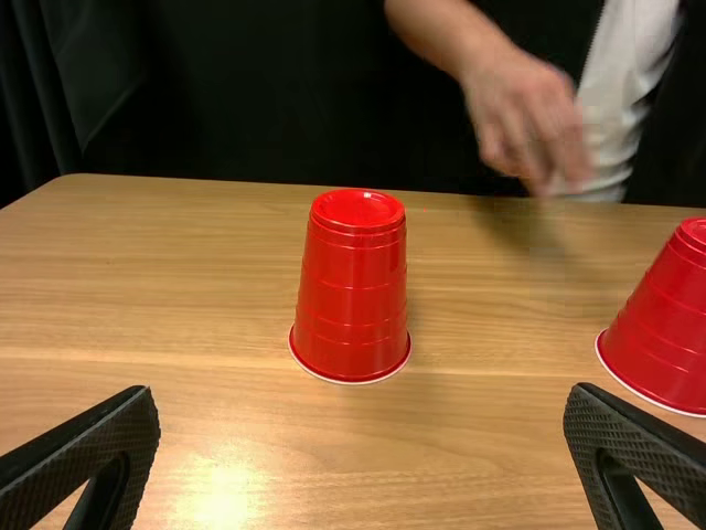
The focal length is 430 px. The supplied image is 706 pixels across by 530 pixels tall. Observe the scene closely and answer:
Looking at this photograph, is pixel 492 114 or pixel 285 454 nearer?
pixel 285 454

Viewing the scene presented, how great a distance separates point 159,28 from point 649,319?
2.201 ft

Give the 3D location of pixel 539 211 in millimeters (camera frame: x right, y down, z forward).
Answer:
(249, -70, 584)

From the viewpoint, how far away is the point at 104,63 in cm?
60.6

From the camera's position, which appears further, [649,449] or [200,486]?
[200,486]

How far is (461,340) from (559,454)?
0.356ft

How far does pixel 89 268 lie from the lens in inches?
15.70

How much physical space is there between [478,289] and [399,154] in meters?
0.328

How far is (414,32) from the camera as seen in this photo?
1.635 feet

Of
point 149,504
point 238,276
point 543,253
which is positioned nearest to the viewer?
point 149,504

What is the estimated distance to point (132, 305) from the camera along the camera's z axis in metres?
0.356

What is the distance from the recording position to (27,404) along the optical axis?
26.6 centimetres

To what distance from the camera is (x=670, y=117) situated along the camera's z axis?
605mm

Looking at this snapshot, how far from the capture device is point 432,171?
0.678 m

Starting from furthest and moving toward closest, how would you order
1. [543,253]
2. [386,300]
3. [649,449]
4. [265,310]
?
[543,253], [265,310], [386,300], [649,449]

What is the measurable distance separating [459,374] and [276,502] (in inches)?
5.99

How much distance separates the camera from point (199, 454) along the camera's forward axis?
245 mm

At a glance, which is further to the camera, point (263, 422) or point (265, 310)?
point (265, 310)

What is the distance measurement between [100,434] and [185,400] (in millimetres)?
230

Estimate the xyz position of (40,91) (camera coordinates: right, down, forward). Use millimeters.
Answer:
(-466, -253, 628)

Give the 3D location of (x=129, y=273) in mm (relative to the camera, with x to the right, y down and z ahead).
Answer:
(-210, 9, 396)

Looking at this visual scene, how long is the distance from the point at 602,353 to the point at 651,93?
0.456 meters

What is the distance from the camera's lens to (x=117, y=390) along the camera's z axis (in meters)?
0.281
